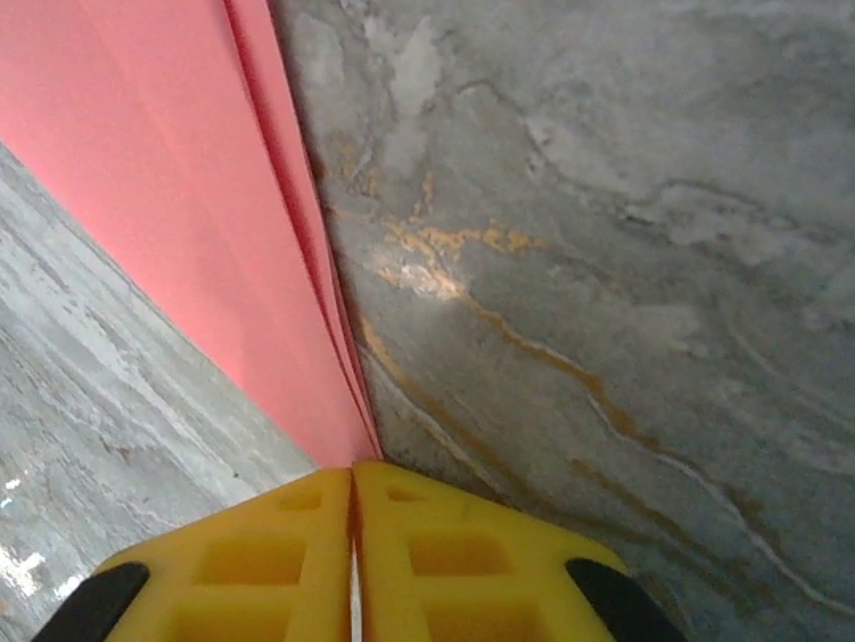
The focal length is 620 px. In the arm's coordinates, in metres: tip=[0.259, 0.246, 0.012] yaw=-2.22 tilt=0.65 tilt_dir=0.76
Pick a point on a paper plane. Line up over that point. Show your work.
Paper plane: pixel (145, 85)
Where the gripper would land: (365, 491)
Offset right in the picture ≈ -0.037 m
Offset up in the picture ≈ 0.059 m
Picture right, in the arm's axes = (cos(yaw), sin(yaw)) = (cos(-2.22), sin(-2.22)) = (-0.605, -0.797)
Picture up, in the arm's axes = (-sin(yaw), cos(yaw)) = (0.797, -0.605)
Move = offset right × picture right + offset up × picture up = -0.037 × (-0.605, -0.797) + 0.059 × (0.797, -0.605) = (0.069, -0.006) m
Goal = tip + move = (0.259, 0.246) + (0.069, -0.006) = (0.328, 0.240) m
Distance to move = √(0.069² + (-0.006)²) = 0.069 m
Lined up before the move (within 0.02 m)? 0.069 ≥ 0.02, so no
